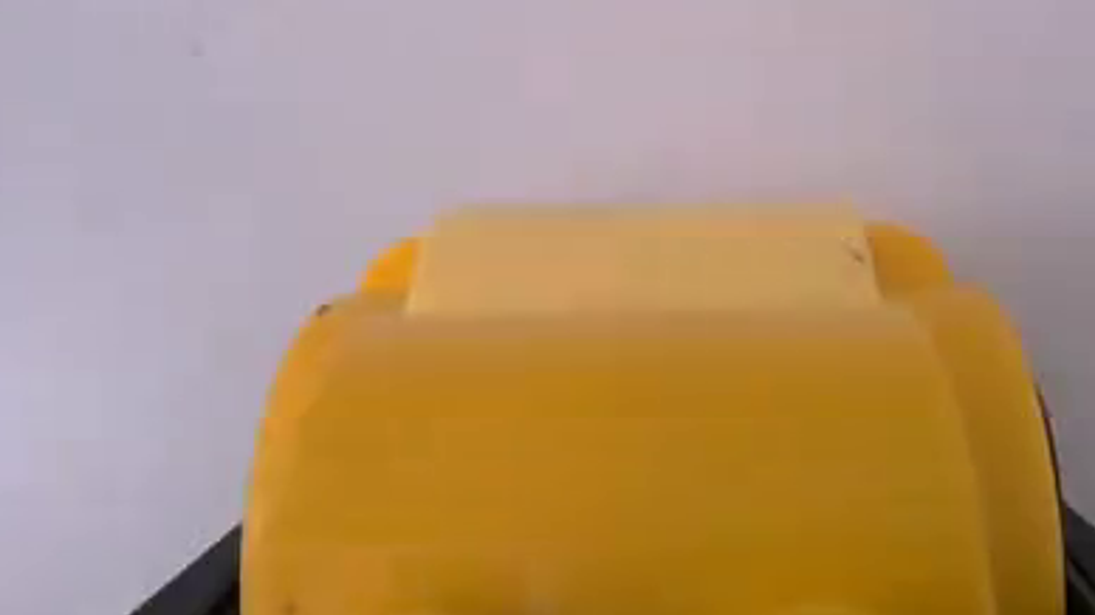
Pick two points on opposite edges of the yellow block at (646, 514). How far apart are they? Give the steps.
Actual span ≈ 4.9 cm
Endpoints: (246, 514), (1059, 514)
Span in the image = 1059 − 246 = 813 px
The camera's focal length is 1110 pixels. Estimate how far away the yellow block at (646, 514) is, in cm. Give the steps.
Distance = focal length × actual span / span in the image = 1110 × 4.9 / 813 = 6.7 cm
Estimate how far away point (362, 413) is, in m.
0.064
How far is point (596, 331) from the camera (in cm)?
6.9
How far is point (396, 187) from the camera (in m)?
0.121
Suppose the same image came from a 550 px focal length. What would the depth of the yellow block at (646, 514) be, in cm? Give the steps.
Distance = focal length × actual span / span in the image = 550 × 4.9 / 813 = 3.3 cm
